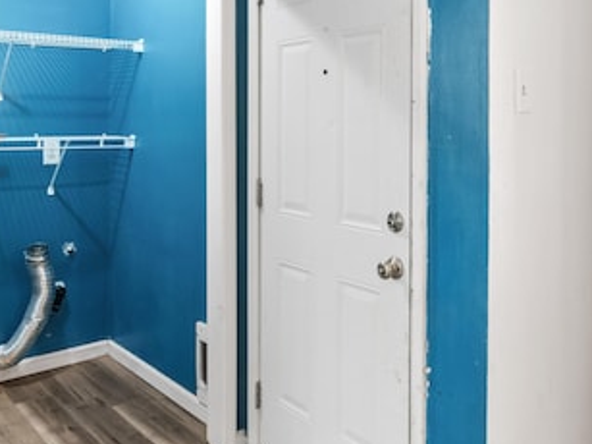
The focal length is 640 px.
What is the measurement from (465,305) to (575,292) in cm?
50

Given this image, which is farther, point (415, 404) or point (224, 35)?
point (224, 35)

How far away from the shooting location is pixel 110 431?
290 cm

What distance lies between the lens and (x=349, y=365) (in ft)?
7.19

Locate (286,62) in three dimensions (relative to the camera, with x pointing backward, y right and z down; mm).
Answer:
(-2316, -36, -597)

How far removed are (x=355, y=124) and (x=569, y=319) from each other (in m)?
0.92

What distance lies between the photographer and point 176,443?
2.80 m

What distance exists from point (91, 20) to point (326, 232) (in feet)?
7.06

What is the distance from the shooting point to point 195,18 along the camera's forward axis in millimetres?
2902

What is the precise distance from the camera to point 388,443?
2.08 m

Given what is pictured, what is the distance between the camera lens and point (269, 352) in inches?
101

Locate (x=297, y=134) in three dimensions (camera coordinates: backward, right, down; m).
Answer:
(-2.30, 0.01, -0.33)

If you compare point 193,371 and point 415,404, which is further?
point 193,371

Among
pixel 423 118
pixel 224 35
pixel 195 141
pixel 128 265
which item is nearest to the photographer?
pixel 423 118

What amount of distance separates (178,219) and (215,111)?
0.74 m

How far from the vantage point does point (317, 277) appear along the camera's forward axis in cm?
229

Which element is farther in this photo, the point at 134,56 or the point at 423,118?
the point at 134,56

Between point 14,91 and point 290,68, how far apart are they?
1.77 m

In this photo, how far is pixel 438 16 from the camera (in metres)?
1.78

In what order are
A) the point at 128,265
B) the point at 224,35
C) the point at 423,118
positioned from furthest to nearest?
the point at 128,265
the point at 224,35
the point at 423,118

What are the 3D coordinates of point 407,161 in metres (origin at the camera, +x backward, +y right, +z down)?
(-1.91, 0.34, -0.19)

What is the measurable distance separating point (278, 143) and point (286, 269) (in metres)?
0.47

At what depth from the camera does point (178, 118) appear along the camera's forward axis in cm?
308
